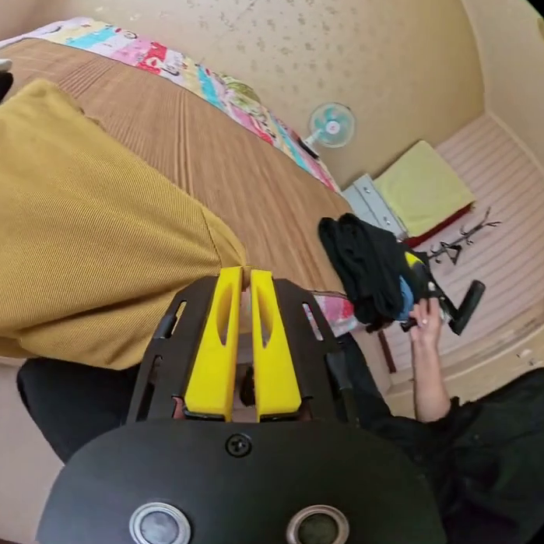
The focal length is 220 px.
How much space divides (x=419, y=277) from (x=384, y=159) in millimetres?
2317

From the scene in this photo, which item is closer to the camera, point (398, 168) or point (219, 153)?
point (219, 153)

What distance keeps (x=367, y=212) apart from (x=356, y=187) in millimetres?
377

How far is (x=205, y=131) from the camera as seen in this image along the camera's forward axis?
23.39 inches

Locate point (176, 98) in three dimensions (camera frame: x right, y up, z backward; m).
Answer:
(-0.318, 0.614, -0.580)

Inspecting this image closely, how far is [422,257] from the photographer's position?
872mm

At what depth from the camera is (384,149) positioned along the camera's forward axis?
225.7 centimetres

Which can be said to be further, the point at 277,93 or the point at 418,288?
the point at 277,93

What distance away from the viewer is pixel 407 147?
2.274 metres

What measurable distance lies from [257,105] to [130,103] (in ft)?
3.622

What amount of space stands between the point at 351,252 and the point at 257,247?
0.389m

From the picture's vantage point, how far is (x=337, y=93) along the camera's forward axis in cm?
154.1

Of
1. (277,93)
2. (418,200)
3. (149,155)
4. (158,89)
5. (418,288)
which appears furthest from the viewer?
(418,200)

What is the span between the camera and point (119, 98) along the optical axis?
37.4 centimetres

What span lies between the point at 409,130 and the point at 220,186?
9.113 feet

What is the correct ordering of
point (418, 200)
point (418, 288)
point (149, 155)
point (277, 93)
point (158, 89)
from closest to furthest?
point (149, 155)
point (158, 89)
point (418, 288)
point (277, 93)
point (418, 200)

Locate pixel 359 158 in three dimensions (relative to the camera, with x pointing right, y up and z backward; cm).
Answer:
(106.6, 133.4, -231.5)

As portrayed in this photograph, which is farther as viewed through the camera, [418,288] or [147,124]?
[418,288]

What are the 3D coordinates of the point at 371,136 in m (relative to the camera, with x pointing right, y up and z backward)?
(1.138, 1.488, -2.056)

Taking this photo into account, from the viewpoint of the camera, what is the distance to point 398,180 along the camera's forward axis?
92.02 inches

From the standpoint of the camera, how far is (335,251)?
754mm

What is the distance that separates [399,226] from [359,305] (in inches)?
76.41

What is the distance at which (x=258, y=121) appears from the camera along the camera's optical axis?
45.81 inches
